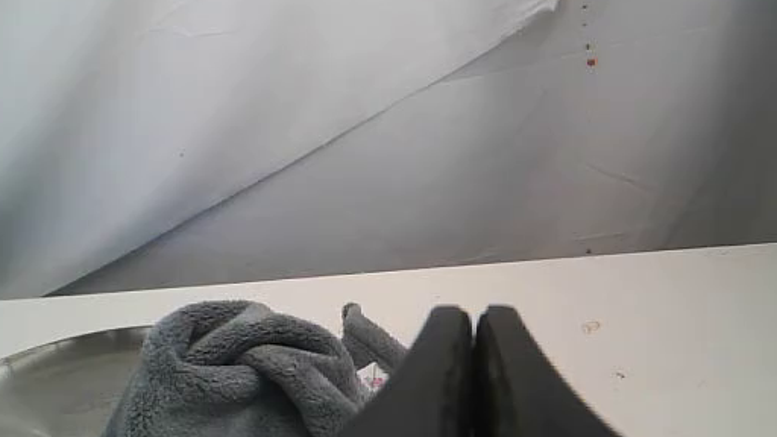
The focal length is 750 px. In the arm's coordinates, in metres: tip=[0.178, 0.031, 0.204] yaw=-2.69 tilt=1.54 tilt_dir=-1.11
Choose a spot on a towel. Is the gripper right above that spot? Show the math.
Towel: pixel (207, 418)
Spot straight below the gripper: below the image
Offset right in the image ≈ -0.125 m
Offset up in the image ≈ 0.170 m
Image right, in the arm's axes = (cos(yaw), sin(yaw)) = (cos(-2.69), sin(-2.69)) = (-0.900, -0.436)
Image up, in the arm's axes = (-sin(yaw), cos(yaw)) = (0.436, -0.900)
Move = offset right * image right + offset up * image up = -0.125 * (-0.900, -0.436) + 0.170 * (0.436, -0.900) = (0.187, -0.099) m
Goal = tip + move = (0.178, 0.031) + (0.187, -0.099) = (0.365, -0.068) m
Length of the move = sqrt(0.187^2 + (-0.099)^2) = 0.212 m
Lined up (within 0.02 m)? 0.212 >= 0.02, so no
